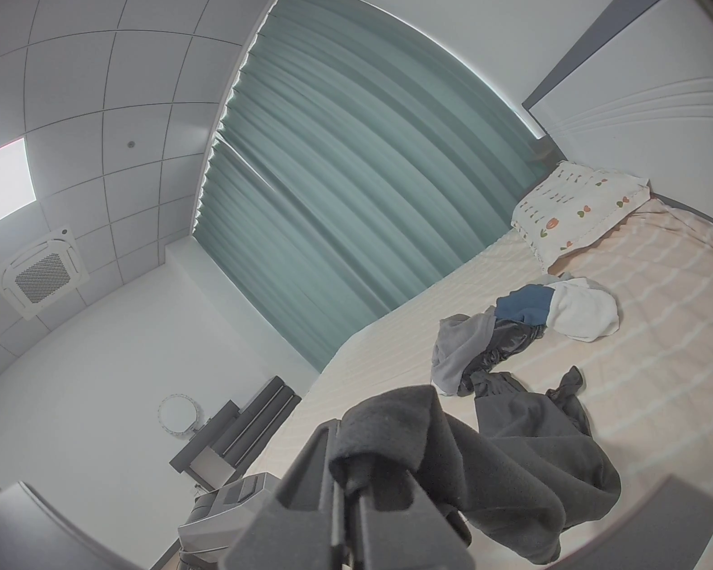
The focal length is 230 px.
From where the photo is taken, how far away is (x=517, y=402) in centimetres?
32.4

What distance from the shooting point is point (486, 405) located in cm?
40.9

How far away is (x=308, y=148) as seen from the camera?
173.0 centimetres

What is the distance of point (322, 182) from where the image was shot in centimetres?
182.8

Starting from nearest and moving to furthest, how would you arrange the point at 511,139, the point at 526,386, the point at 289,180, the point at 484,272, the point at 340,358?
the point at 526,386, the point at 484,272, the point at 511,139, the point at 340,358, the point at 289,180

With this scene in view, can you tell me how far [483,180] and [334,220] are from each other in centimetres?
118.2

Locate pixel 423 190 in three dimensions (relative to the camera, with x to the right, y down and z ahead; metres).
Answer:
(0.475, -0.657, 1.556)

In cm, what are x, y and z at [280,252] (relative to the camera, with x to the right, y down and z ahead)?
(-81.2, -35.1, 240.6)

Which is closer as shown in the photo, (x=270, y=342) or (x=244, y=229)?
(x=244, y=229)

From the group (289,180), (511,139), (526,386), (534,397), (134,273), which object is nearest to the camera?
(534,397)

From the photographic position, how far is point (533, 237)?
75.1 cm

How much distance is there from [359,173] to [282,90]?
3.250 feet

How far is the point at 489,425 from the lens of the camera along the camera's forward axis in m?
0.357

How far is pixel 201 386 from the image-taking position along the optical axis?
2.378 metres

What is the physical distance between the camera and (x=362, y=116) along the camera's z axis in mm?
1460

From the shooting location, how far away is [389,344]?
1.226 meters

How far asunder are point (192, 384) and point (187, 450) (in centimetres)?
87.3

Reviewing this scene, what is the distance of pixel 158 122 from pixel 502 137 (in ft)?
8.618

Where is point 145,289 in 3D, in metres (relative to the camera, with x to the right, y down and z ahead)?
(-2.915, 0.021, 2.501)

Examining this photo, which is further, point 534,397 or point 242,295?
point 242,295

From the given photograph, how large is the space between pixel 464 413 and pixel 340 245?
5.747ft

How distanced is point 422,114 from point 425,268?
1102 mm

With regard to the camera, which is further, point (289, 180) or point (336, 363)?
point (289, 180)
